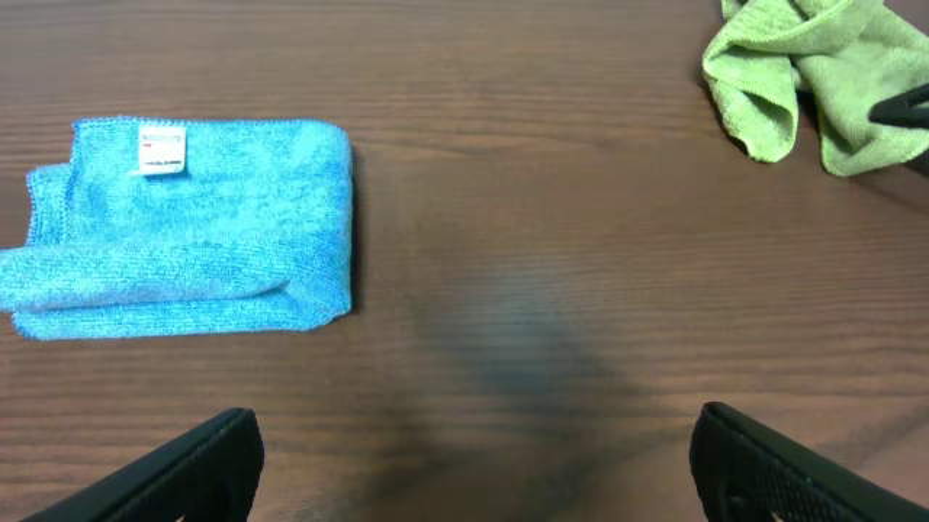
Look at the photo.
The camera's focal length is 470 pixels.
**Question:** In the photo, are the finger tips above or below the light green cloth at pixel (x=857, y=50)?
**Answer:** below

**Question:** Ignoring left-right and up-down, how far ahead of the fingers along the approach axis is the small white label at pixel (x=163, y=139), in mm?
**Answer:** 179 mm

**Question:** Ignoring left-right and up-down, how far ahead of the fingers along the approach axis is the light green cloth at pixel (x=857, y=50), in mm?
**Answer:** 269 mm

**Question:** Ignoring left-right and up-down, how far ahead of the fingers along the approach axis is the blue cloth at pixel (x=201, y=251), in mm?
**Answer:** 121 mm

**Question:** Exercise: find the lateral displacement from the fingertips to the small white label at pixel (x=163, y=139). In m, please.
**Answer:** left by 0.161 m

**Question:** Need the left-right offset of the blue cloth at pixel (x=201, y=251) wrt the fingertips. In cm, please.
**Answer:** left by 12.0 cm

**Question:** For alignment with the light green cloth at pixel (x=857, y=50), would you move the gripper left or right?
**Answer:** right

